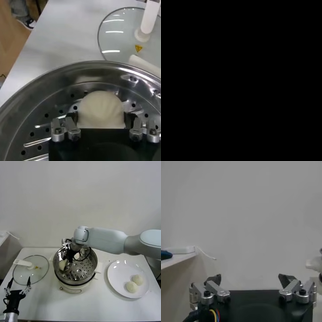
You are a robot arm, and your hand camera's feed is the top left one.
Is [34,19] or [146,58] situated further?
[34,19]

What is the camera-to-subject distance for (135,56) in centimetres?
22.9

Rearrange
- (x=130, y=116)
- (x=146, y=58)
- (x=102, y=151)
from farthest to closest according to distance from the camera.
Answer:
(x=146, y=58) > (x=130, y=116) > (x=102, y=151)

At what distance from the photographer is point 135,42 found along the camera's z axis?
48.1cm

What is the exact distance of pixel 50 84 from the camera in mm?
212

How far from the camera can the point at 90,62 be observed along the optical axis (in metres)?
0.205

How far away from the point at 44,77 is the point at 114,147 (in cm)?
11.9

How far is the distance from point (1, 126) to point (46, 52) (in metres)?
0.325

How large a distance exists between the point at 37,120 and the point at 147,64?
19.7cm

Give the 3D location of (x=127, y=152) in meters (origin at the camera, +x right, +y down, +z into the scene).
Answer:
(0.042, 0.065, 0.126)

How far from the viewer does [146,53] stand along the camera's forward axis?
0.467 metres

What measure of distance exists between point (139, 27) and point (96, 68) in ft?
1.023

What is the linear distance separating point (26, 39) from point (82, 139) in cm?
138.9

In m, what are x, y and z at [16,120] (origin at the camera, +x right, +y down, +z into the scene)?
(-0.091, 0.056, 0.214)

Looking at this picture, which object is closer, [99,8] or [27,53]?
[27,53]

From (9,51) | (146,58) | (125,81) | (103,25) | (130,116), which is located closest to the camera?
(130,116)

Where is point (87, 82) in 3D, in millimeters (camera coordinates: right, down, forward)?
(13, 4, 254)

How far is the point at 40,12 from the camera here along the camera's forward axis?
1142 mm

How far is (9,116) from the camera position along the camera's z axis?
192 mm

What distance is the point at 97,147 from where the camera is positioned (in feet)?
0.440

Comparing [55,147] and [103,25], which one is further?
[103,25]

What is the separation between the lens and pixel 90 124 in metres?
0.222

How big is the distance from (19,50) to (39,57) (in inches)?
38.04
